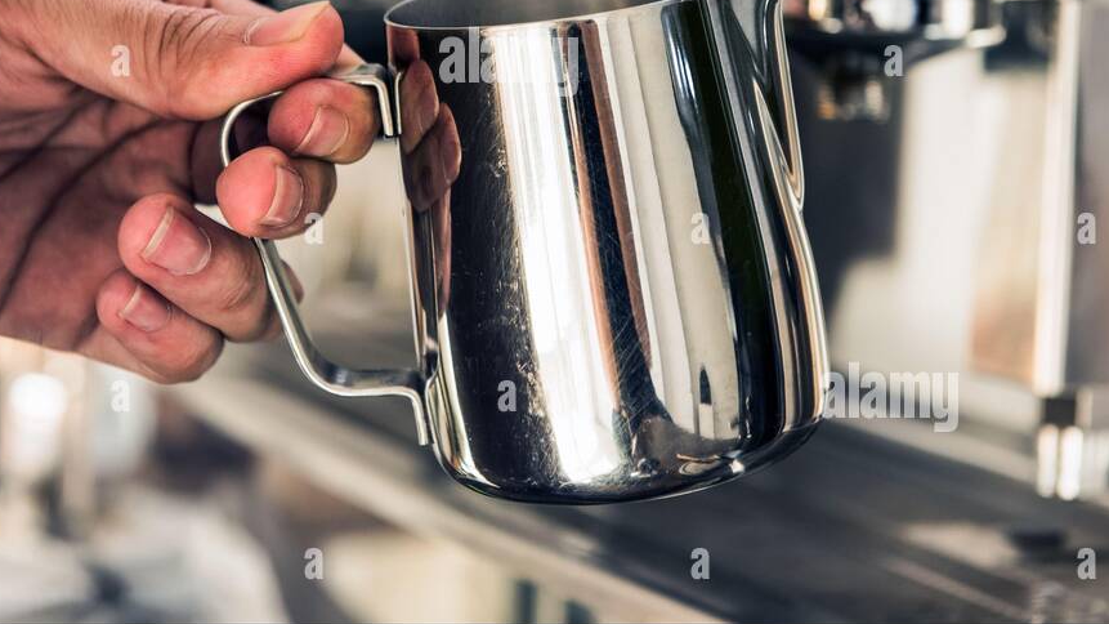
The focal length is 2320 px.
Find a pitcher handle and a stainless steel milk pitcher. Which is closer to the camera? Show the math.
Pitcher handle: pixel (285, 288), depth ≈ 49.4 cm
Stainless steel milk pitcher: pixel (594, 228), depth ≈ 43.4 cm
Comparison: 43.4 < 49.4
Closer to the camera: stainless steel milk pitcher
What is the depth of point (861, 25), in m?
0.557
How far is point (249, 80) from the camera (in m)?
0.490
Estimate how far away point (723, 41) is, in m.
0.441
